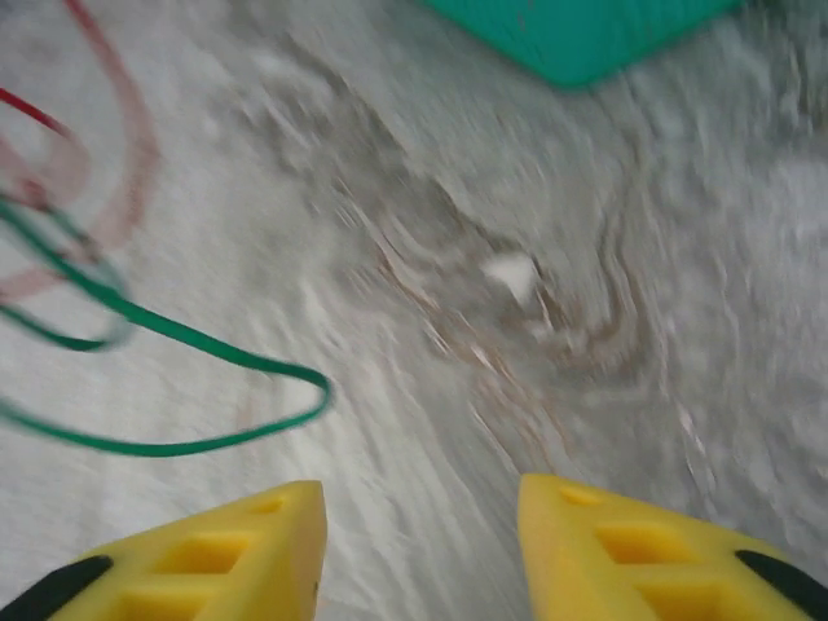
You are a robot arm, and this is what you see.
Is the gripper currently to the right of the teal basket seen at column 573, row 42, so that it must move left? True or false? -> False
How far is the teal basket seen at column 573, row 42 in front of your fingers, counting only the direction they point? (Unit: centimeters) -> Around 17.4 centimeters
